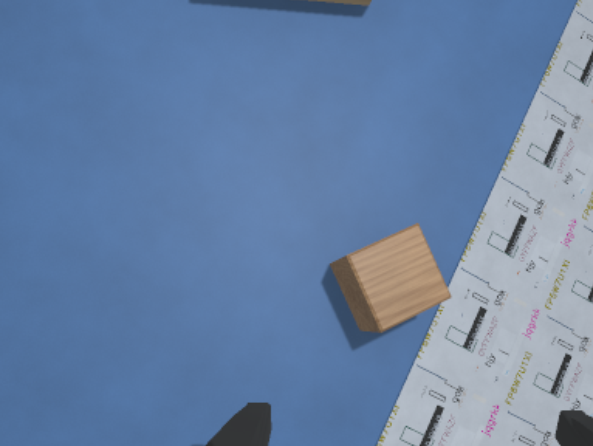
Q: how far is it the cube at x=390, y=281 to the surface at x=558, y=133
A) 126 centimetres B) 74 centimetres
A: A
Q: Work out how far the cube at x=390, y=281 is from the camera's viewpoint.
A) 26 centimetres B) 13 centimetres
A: A
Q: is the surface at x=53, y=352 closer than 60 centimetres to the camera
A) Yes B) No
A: A
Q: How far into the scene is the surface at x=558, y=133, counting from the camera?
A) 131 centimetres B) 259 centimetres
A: A
